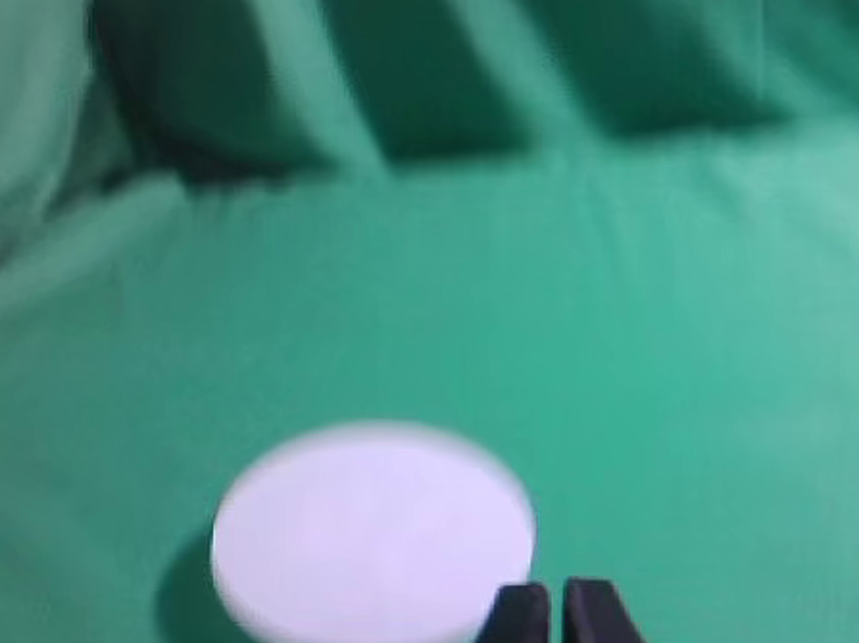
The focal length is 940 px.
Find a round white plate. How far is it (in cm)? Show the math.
Pixel: (369, 542)
Edge pixels: (212, 546), (533, 546)
Apparent span = 533 - 212 = 321 px
True span ≈ 11.7 cm
Depth = focal length * true span / apparent span = 940 * 11.7 / 321 = 34.3 cm
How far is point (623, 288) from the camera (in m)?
0.526
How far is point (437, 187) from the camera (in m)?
0.669
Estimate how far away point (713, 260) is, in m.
0.550
